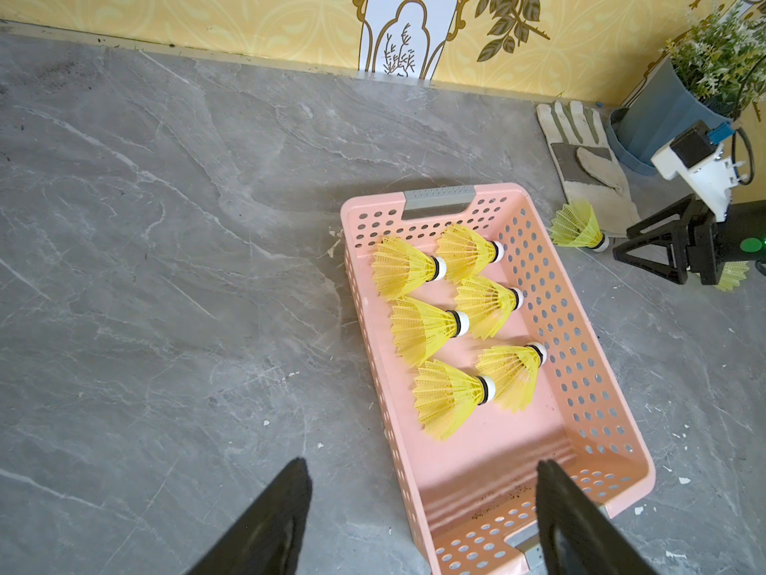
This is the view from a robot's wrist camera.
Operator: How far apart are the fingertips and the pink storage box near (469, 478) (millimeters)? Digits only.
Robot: 260
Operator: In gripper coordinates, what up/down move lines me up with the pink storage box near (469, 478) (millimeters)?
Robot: down: 208
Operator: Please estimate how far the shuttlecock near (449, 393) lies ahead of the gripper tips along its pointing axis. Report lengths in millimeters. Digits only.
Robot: 168
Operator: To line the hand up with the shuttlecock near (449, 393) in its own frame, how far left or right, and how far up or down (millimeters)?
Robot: right: 30; down: 127
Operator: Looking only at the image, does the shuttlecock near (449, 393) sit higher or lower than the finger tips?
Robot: higher
